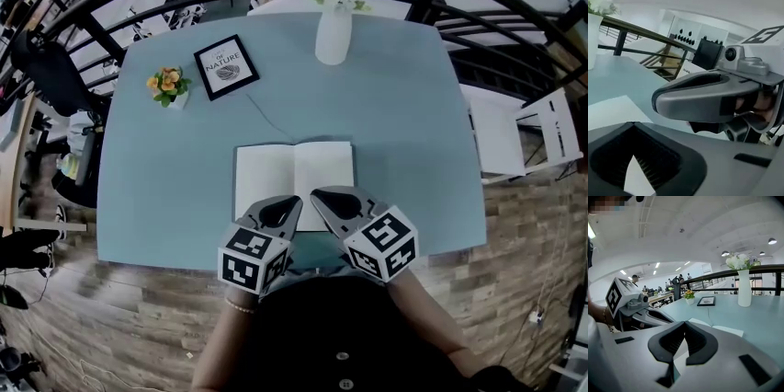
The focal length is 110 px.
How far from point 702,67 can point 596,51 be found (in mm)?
1655

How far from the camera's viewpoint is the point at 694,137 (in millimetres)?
88

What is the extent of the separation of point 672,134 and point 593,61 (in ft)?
1.59

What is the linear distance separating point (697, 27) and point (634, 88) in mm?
5335

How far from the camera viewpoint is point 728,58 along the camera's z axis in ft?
0.53

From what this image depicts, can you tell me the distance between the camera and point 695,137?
0.09m

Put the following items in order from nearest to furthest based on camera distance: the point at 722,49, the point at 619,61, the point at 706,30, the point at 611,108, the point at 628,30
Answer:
the point at 611,108
the point at 619,61
the point at 628,30
the point at 722,49
the point at 706,30

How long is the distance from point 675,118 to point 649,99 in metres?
0.33

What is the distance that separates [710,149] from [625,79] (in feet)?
1.56

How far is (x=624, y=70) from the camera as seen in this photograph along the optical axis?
53.5 centimetres

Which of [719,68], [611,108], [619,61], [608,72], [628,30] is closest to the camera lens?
[719,68]

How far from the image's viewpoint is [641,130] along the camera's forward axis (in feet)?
0.32

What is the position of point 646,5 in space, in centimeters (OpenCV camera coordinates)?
(-125.7, -366.0, 341.8)

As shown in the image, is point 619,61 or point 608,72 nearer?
point 608,72

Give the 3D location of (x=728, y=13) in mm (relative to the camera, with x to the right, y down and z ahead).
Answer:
(1392, -2191, 2846)

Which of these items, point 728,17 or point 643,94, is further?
point 728,17

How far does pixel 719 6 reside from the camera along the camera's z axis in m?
2.83

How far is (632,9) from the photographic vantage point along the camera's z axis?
356.4 centimetres

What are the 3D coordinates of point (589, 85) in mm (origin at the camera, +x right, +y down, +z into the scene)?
(-308, -26, 281)

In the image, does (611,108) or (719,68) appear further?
(611,108)

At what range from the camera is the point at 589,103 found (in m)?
0.23

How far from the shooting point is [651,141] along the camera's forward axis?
3.41 inches

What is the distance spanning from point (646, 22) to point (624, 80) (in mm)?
4588
